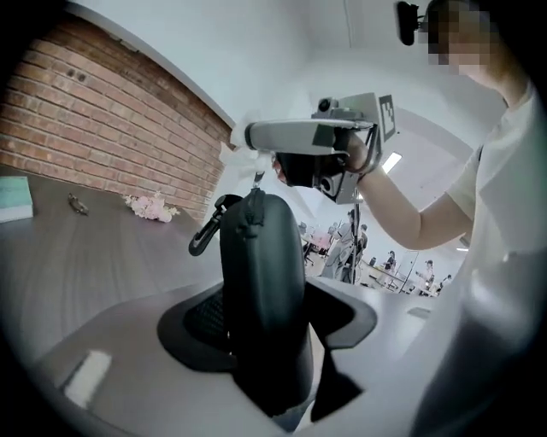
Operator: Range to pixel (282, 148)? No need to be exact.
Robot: 9 cm.
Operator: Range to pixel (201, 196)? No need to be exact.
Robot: 91 cm.
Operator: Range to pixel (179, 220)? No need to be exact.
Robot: 58 cm.
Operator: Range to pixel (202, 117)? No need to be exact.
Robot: 65 cm.
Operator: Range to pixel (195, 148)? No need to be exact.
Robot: 71 cm.
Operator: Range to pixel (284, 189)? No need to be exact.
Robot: 218 cm.
